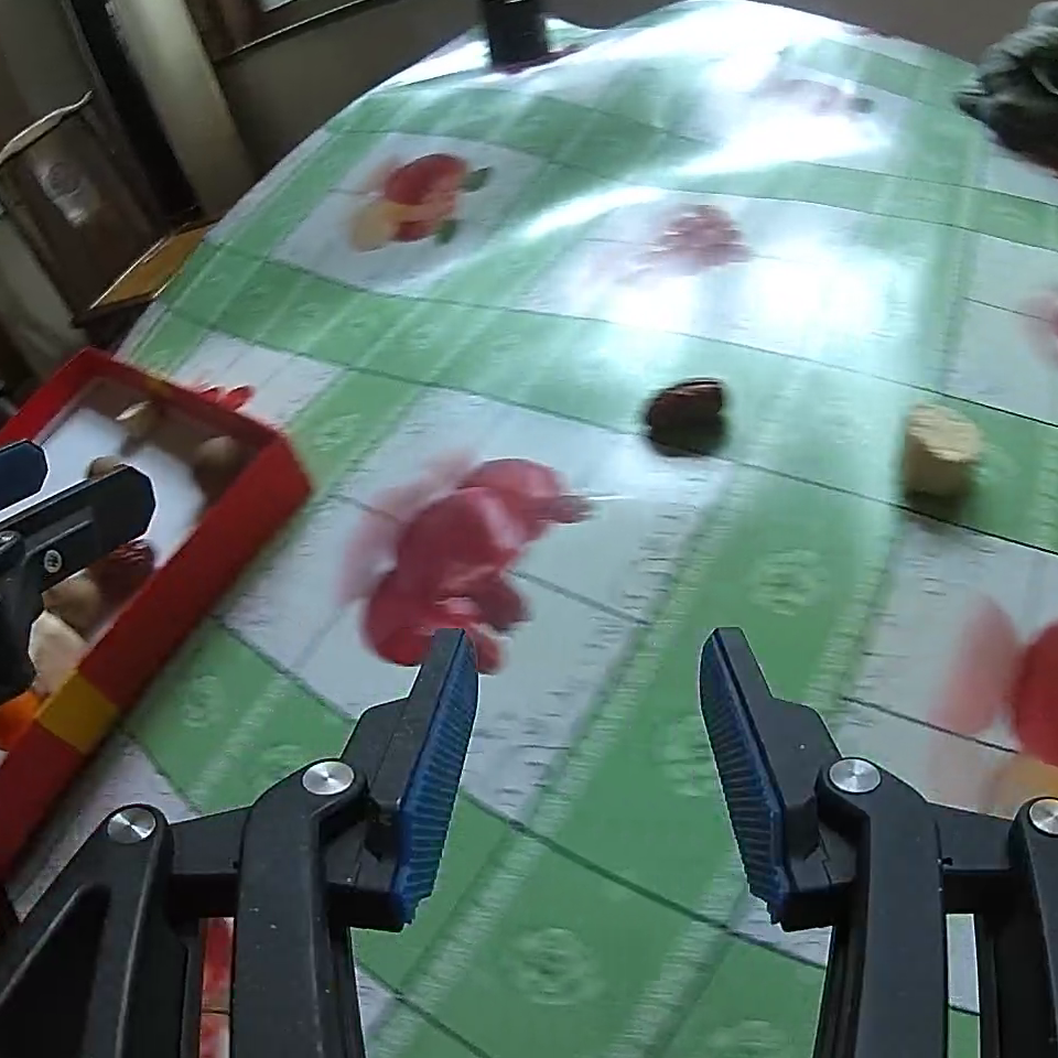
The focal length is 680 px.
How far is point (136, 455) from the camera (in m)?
0.31
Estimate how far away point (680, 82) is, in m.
0.43
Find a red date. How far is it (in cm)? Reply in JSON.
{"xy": [686, 408], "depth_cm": 23.9}
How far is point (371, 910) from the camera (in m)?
0.06
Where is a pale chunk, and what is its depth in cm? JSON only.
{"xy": [939, 450], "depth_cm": 19.1}
